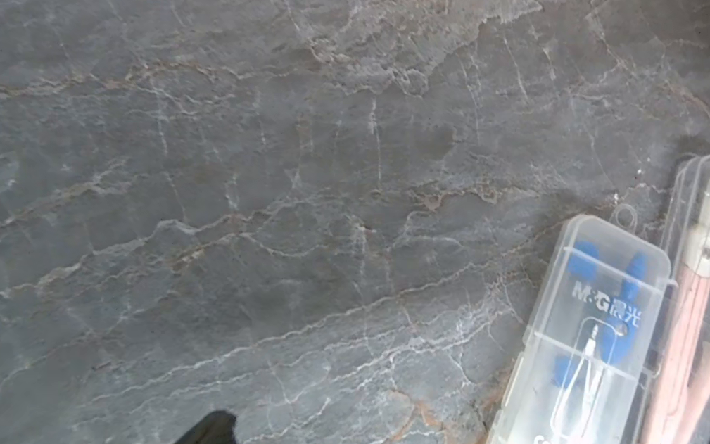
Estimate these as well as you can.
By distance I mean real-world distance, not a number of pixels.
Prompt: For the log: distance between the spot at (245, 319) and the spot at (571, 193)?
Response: Measured in 3D, the distance from the spot at (245, 319) to the spot at (571, 193) is 0.128 m.

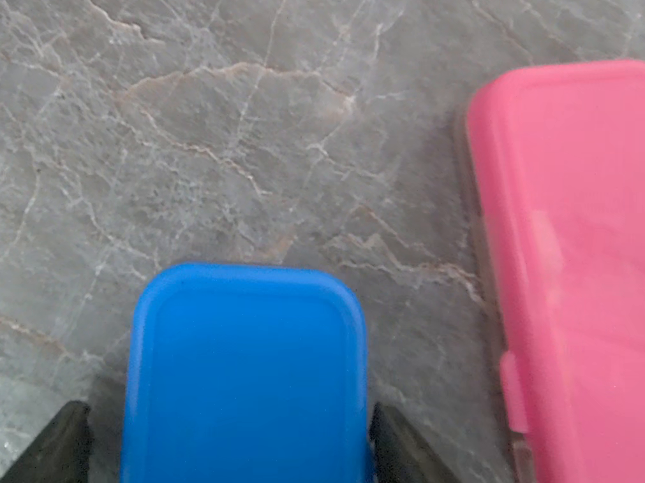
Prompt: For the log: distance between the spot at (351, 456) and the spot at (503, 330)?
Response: Measured in 3D, the distance from the spot at (351, 456) to the spot at (503, 330) is 0.054 m.

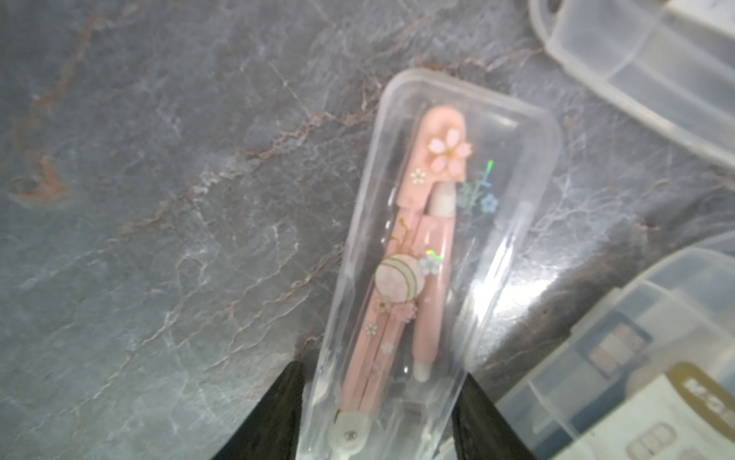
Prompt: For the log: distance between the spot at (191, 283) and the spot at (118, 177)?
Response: Measured in 3D, the distance from the spot at (191, 283) to the spot at (118, 177) is 0.037 m.

